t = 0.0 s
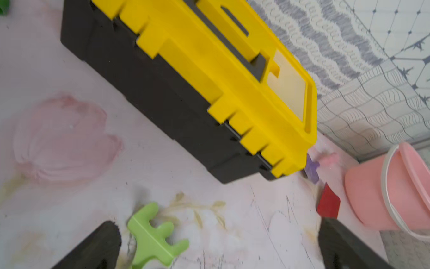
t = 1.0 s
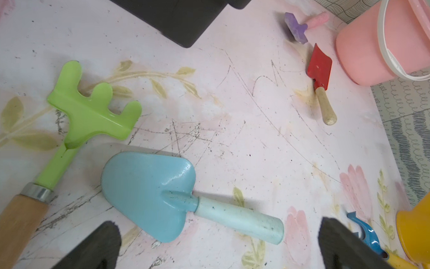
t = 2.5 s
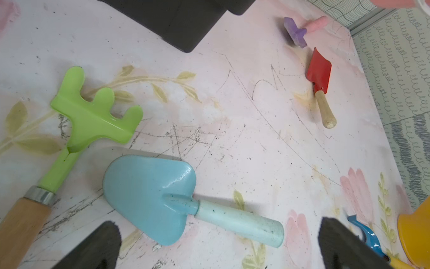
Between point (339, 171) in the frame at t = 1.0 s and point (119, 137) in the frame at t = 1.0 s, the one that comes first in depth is point (119, 137) in the frame at t = 1.0 s.
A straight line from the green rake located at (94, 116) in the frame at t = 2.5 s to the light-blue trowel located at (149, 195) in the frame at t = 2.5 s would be 8.6 centimeters long.
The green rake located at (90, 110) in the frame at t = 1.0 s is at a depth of 19.3 centimeters.
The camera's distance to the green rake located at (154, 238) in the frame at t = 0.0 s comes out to 27.3 centimeters.
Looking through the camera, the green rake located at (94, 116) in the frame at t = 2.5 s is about 19.8 centimeters away.
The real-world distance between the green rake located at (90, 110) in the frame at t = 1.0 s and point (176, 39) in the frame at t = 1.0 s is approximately 13.1 centimeters.
